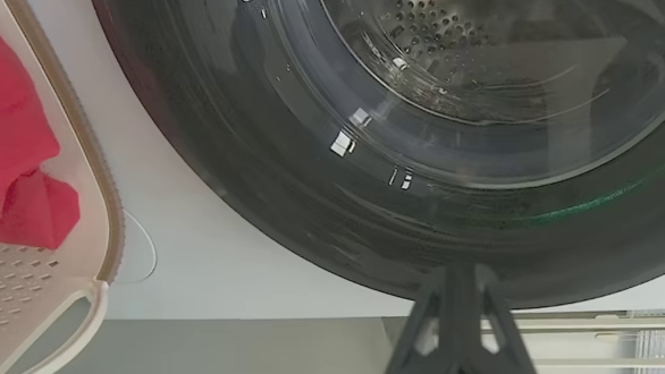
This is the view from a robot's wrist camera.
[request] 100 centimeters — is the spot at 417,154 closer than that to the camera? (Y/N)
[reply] Y
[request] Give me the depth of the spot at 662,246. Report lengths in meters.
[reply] around 0.354 meters
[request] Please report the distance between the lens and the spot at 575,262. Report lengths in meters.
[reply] around 0.394 meters
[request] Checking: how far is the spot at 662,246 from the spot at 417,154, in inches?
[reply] around 8.0 inches
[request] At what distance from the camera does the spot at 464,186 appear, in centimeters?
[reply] around 44.2 centimeters
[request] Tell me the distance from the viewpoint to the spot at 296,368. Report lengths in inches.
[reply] around 44.8 inches
